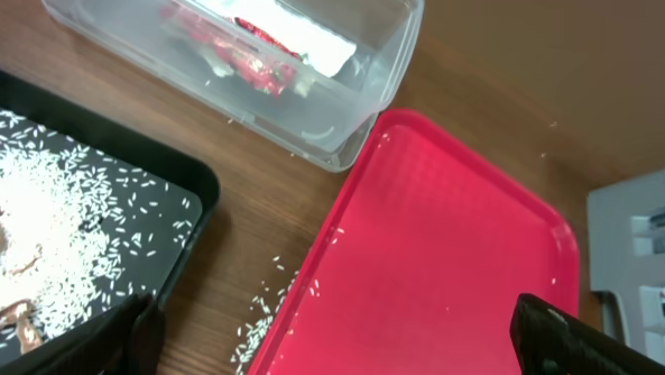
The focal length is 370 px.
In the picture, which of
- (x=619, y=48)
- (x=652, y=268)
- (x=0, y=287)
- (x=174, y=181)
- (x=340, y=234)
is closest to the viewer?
(x=0, y=287)

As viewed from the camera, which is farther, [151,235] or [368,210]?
[368,210]

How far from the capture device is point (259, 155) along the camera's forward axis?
0.347m

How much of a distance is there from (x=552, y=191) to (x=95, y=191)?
1.736ft

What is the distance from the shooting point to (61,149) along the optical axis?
0.917ft

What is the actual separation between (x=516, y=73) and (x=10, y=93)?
0.590m

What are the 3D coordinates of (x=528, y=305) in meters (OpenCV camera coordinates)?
(0.047, 0.028, 0.086)

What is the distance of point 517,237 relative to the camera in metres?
0.430

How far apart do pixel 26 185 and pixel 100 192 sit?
4.6 centimetres

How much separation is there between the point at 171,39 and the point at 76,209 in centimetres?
16.3

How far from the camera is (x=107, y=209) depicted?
0.275m

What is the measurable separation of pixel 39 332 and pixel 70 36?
0.816ft

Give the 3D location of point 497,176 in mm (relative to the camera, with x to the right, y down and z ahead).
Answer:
(204, -13, 447)

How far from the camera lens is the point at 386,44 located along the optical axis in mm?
418

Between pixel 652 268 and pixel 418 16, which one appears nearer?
pixel 418 16

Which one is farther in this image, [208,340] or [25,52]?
[25,52]

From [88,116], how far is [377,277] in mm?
268

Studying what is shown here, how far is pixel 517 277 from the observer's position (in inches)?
15.96

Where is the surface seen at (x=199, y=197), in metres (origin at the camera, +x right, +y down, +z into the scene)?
(-0.111, 0.008, 0.305)

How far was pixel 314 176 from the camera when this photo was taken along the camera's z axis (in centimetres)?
36.1

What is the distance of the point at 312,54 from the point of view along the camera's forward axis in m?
0.398

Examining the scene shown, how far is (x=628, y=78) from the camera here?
0.490 m

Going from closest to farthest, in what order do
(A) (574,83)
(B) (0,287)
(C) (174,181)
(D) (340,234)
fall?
(B) (0,287) → (C) (174,181) → (D) (340,234) → (A) (574,83)
